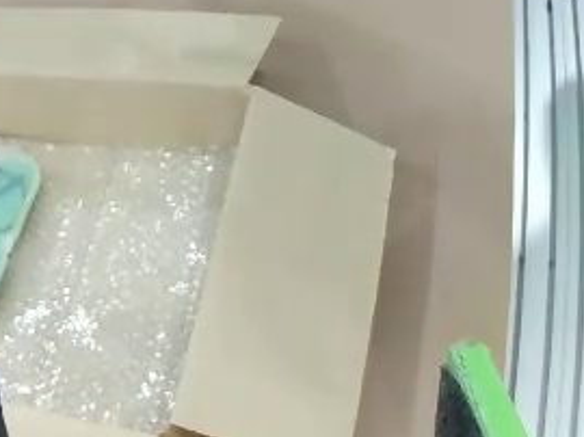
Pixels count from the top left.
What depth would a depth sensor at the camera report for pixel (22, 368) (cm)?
56.6 centimeters.
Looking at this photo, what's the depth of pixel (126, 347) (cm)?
56.8 centimeters.
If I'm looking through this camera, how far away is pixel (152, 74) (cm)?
57.8 centimeters.
